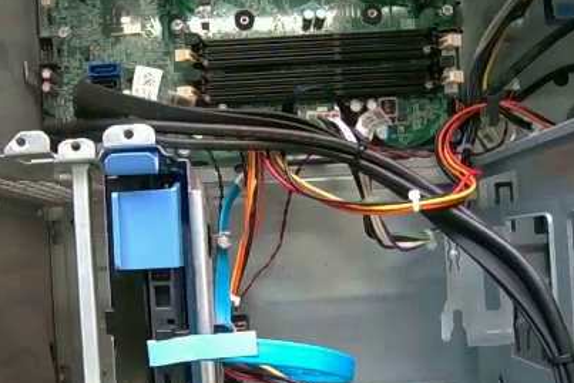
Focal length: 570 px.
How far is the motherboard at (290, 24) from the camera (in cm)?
33.4
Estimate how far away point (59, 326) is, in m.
0.34
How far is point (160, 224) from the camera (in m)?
0.19
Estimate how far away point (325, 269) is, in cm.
34.7
